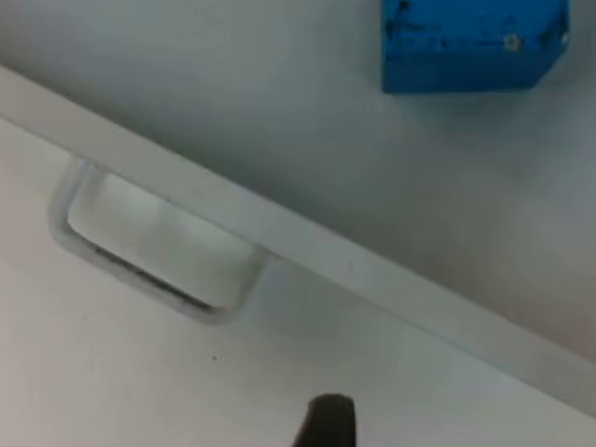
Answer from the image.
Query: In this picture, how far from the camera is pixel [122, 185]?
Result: 26.6 centimeters
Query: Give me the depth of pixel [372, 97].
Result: 26.5 centimeters
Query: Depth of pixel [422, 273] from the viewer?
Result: 25.5 centimeters
